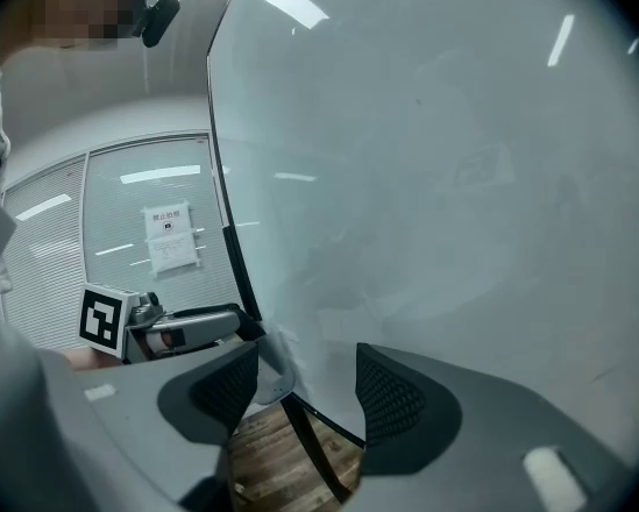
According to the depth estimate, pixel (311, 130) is 112 mm from the camera.
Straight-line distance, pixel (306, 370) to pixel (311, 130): 248 mm.
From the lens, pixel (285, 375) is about 201 mm away.
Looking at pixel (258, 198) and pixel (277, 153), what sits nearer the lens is pixel (277, 153).
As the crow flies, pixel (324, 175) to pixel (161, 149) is 1739 mm.
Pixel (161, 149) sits 984 mm from the camera.
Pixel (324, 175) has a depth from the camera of 114 mm.
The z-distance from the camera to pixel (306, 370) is 195 mm.
